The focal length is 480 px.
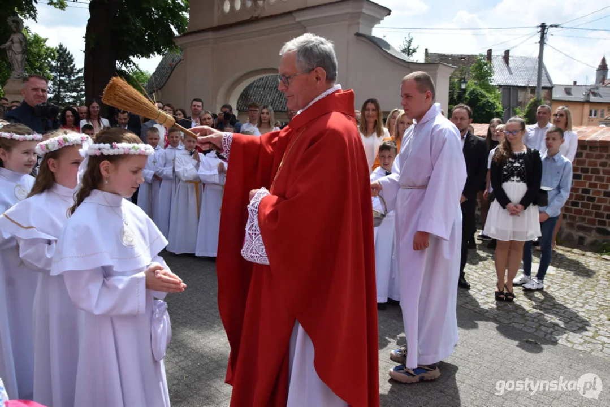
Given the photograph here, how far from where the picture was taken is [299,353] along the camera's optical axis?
2420 mm

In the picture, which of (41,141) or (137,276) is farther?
(41,141)

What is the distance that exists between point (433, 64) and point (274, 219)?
6.39 metres

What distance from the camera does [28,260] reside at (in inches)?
106

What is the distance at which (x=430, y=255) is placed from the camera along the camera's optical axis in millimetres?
3703

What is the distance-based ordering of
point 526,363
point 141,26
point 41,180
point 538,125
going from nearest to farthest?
point 41,180 → point 526,363 → point 538,125 → point 141,26

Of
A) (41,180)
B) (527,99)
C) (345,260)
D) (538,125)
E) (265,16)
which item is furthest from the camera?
(527,99)

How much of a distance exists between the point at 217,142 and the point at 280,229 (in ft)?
3.02

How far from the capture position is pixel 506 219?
18.3ft

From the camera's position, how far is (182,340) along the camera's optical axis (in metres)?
4.26

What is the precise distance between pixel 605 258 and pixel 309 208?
7.49 meters

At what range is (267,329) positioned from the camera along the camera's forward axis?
8.05 feet

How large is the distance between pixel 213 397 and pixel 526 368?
8.45ft

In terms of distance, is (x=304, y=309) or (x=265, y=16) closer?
(x=304, y=309)

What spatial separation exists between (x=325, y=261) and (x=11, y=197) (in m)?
2.31

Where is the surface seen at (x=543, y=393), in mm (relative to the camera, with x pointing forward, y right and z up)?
(3596, 1801, -1435)

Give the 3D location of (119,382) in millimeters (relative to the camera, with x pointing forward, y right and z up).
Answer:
(2400, -940, -904)

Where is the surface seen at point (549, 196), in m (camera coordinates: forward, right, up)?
(6.36, 3.27, 0.09)

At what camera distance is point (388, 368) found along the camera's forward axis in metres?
3.91

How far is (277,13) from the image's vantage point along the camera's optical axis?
9609 millimetres

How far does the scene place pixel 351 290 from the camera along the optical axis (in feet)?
7.77

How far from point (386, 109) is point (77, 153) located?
6.36m

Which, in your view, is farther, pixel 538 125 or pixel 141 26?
pixel 141 26
